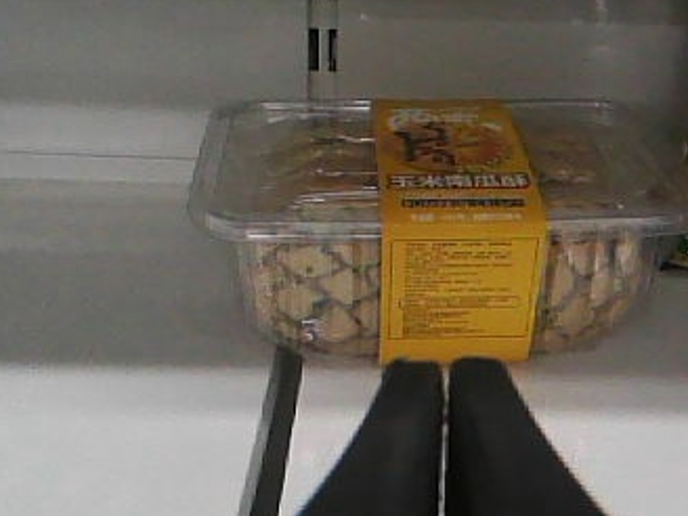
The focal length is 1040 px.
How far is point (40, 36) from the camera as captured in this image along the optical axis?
650 millimetres

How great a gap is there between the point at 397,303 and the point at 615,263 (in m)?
0.102

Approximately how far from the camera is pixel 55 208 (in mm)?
662

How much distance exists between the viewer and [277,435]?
477 mm

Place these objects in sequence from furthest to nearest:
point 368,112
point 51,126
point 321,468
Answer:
point 51,126 > point 368,112 > point 321,468

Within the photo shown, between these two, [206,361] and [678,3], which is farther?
[678,3]

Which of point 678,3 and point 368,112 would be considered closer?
point 368,112

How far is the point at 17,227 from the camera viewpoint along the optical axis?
64.3cm

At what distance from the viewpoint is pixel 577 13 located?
23.98 inches

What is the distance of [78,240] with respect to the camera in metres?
0.627

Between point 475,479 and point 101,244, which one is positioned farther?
point 101,244

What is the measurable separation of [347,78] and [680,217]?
26.0 centimetres

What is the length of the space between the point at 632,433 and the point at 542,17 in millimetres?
272

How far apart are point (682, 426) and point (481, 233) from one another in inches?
5.01

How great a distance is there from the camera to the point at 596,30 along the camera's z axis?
0.613m

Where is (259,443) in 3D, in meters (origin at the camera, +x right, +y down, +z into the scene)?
(-0.036, 0.081, 0.469)

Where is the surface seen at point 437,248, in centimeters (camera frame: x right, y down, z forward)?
(4.1, -0.4, 45.2)

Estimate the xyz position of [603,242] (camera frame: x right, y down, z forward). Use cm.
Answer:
(11.6, -0.7, 45.8)

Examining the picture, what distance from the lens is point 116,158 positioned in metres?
0.684

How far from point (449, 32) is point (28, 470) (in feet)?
1.122

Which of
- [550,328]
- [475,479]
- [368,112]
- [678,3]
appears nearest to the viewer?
[475,479]

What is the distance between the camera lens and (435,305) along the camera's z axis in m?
0.472

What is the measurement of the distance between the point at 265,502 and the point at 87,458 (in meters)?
0.079
